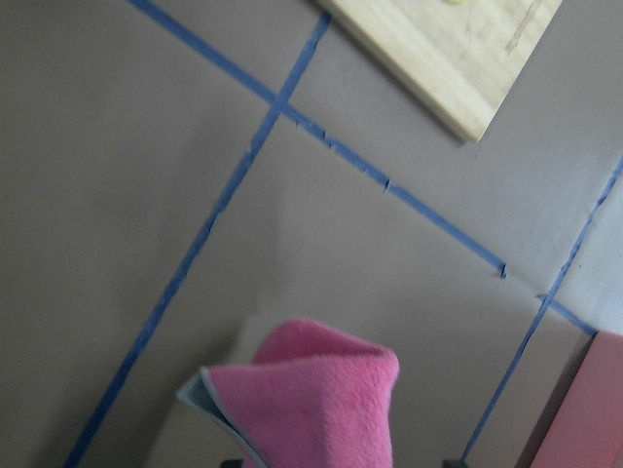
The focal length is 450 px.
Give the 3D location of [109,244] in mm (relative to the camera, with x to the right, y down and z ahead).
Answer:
(-154, 6, 345)

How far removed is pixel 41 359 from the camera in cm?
34.0

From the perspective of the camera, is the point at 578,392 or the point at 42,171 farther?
the point at 578,392

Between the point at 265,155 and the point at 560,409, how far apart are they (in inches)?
19.35

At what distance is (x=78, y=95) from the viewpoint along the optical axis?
0.321 meters

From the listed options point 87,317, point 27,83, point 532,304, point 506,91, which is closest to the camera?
point 27,83

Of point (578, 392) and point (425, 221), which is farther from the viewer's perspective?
point (578, 392)

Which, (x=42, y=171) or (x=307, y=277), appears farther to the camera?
(x=307, y=277)

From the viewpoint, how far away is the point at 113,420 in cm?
36.8

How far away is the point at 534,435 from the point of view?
0.570 meters

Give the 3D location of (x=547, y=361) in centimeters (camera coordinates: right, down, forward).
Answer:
(29.0, 15.3, 55.7)

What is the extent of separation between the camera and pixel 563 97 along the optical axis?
49.2 cm

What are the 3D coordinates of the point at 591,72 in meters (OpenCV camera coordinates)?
(0.311, -0.182, 0.501)

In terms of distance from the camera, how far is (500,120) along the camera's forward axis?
0.465 metres

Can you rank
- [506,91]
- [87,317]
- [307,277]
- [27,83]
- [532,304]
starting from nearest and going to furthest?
[27,83], [87,317], [307,277], [506,91], [532,304]

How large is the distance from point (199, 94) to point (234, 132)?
0.127ft

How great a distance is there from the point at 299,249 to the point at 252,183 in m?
0.073

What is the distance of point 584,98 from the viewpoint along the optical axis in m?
0.504

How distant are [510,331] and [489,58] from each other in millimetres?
300

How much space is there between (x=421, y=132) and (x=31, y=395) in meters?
0.397

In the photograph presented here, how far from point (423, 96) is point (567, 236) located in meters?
0.262

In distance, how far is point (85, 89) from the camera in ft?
1.055

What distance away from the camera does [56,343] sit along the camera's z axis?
34.3cm
